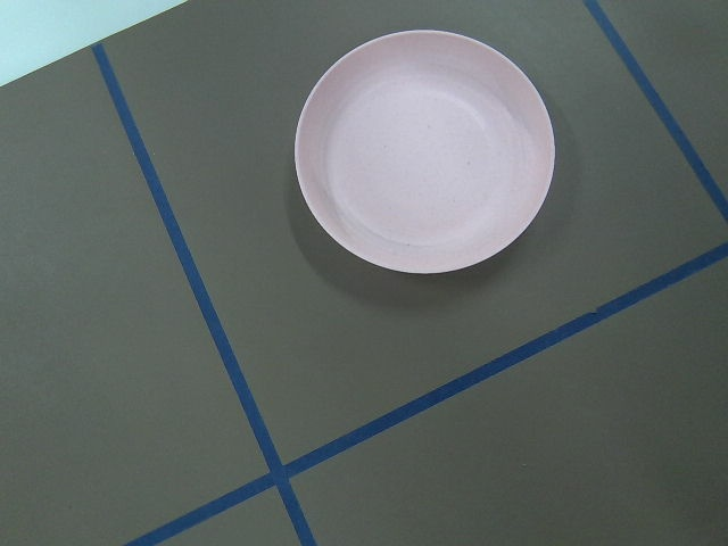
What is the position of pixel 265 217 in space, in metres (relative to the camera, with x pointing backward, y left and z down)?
(-0.434, 0.081, -0.047)

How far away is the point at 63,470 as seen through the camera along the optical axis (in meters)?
0.403

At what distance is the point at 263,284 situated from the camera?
0.423 meters

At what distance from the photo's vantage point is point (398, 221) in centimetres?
42.4

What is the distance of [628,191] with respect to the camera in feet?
1.398

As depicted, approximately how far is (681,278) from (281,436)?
334mm

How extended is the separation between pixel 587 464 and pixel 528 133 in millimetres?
258

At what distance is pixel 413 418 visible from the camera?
401mm

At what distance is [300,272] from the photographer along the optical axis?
42.4 centimetres

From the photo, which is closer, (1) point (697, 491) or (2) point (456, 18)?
(1) point (697, 491)

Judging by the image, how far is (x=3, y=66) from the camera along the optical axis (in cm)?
47.0

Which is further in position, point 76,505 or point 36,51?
point 36,51

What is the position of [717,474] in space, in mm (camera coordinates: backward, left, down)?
(-385, -259, 147)

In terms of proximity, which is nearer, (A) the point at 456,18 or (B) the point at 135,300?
(B) the point at 135,300

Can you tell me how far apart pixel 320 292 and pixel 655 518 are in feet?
0.977

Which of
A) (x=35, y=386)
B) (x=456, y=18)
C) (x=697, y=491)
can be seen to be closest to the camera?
(x=697, y=491)

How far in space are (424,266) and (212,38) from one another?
27.9cm

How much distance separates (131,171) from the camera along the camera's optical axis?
44.6cm

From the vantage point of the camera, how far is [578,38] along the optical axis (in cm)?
45.2

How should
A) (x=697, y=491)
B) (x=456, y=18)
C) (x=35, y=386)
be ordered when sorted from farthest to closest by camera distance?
(x=456, y=18), (x=35, y=386), (x=697, y=491)

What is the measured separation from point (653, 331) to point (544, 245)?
10.5 cm

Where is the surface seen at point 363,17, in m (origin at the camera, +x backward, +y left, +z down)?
(-0.463, 0.001, -0.226)
